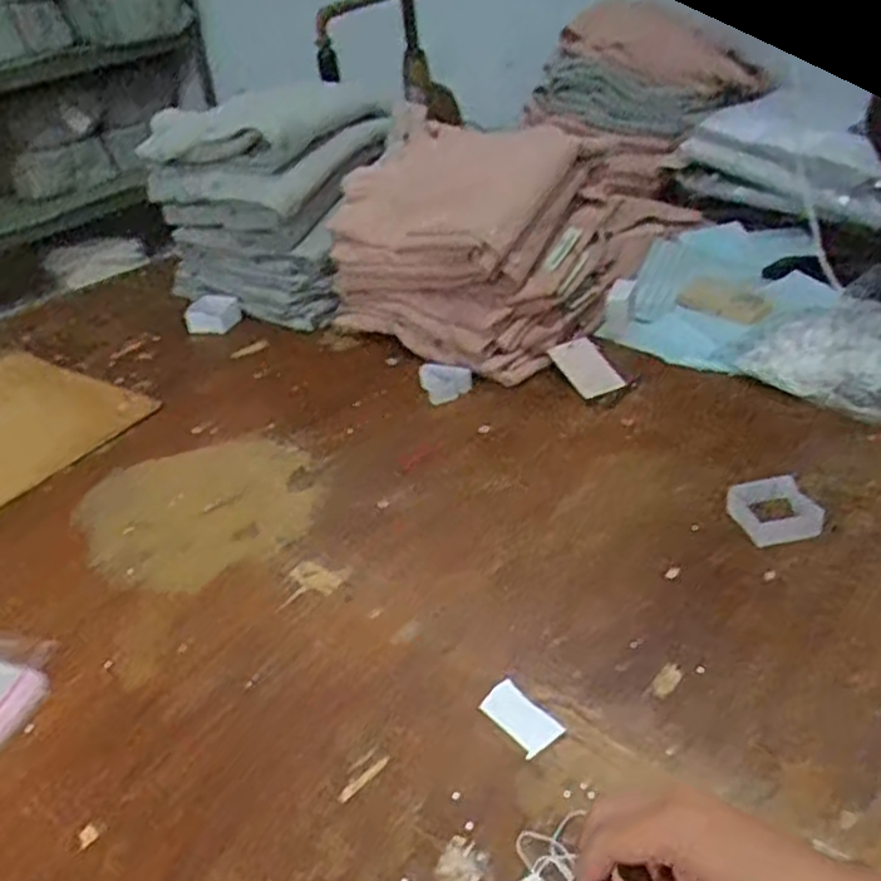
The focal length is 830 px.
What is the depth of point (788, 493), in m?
0.660
